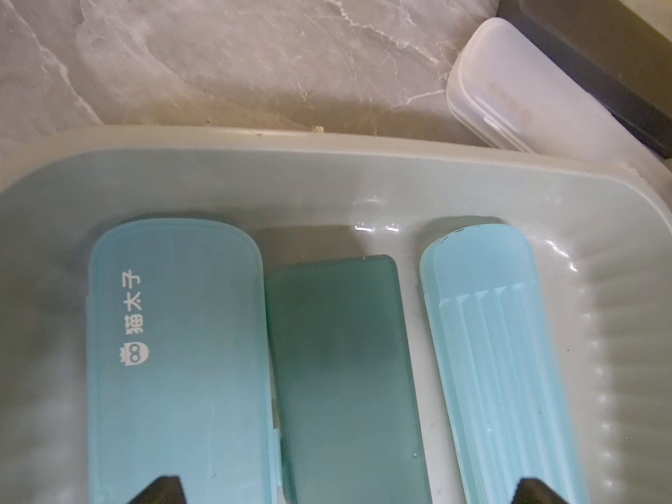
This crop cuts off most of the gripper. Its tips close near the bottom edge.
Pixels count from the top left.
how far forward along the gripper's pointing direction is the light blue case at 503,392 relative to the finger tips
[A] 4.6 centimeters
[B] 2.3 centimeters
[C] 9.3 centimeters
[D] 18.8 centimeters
C
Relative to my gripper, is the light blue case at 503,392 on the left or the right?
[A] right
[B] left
A
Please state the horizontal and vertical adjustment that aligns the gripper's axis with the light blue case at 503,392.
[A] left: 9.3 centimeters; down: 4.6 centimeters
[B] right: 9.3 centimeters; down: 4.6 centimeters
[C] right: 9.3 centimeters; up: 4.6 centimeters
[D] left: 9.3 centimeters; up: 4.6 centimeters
B
